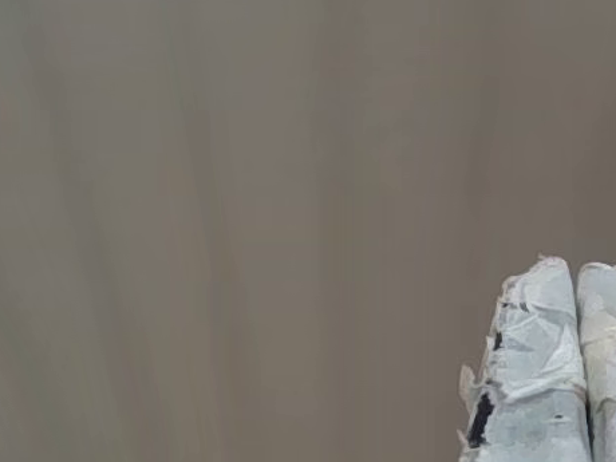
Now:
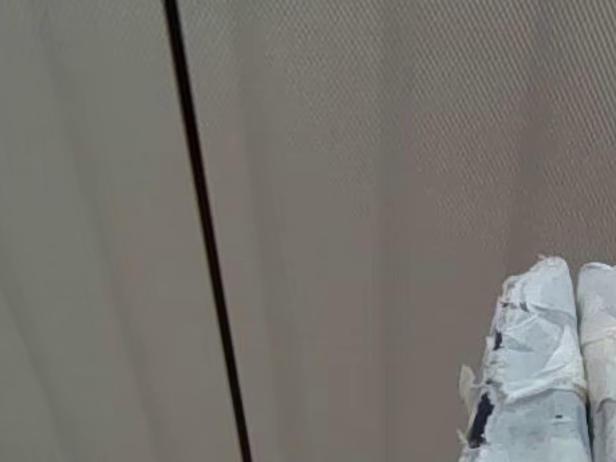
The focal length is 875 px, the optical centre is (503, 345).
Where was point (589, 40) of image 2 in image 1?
out of view
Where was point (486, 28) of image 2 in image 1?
out of view
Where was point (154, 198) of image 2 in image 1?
out of view
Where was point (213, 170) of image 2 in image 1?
out of view
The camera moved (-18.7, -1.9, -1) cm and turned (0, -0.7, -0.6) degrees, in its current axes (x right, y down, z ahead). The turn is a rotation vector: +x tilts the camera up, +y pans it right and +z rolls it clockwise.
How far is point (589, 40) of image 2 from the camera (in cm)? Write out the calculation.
Match in image 1: out of view, so can't triangulate
Depth by eye ≈ 24.7 cm
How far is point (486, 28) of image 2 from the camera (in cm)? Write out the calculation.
Match in image 1: out of view, so can't triangulate
Depth by eye ≈ 24.6 cm
